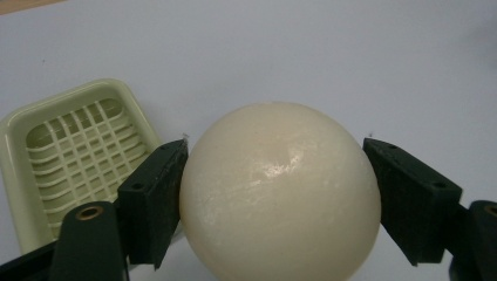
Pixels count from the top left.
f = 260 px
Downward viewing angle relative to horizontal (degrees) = 59
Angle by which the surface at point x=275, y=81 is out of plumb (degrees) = 90
